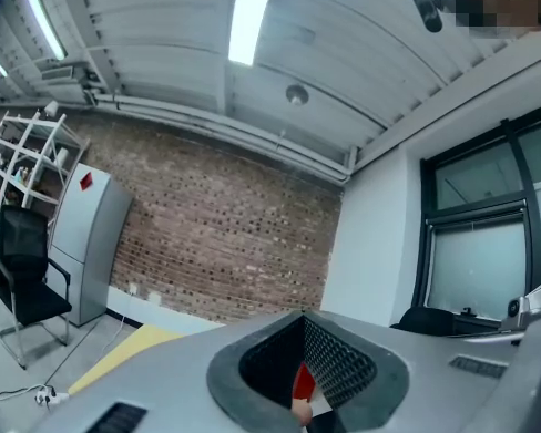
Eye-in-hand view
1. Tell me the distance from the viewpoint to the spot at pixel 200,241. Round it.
1.8 metres
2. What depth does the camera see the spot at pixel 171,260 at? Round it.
1.7 metres
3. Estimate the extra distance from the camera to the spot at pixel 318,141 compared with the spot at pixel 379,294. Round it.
1.0 metres
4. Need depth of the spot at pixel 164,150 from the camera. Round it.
2.0 metres
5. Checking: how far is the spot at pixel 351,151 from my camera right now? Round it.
2.0 metres
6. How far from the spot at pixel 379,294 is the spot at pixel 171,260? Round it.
2.1 metres
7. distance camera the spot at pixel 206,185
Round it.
2.0 metres
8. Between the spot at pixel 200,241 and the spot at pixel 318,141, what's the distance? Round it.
1.9 metres
